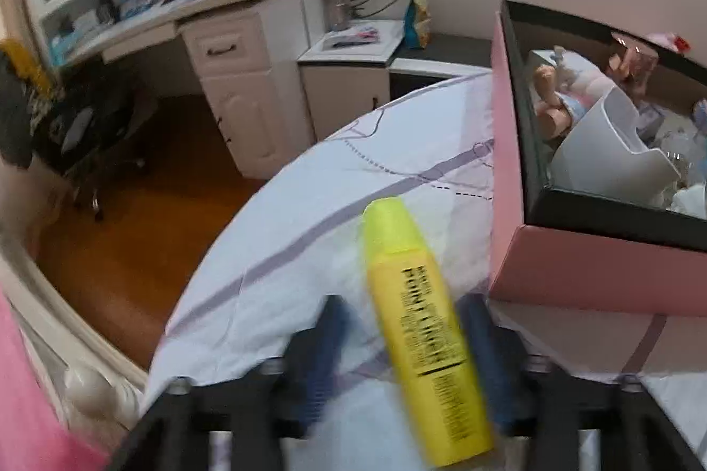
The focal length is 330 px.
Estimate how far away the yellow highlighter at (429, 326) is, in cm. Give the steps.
Real size ≈ 2.4 cm
Edges: (386, 341), (457, 318)
Size in pixels = √((457 - 386)² + (341 - 318)²) = 75 px
Depth = focal length · real size / size in pixels = 330 · 2.4 / 75 = 10.6 cm
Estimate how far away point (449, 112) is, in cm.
19.5
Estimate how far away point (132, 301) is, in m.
0.839
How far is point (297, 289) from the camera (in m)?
0.120
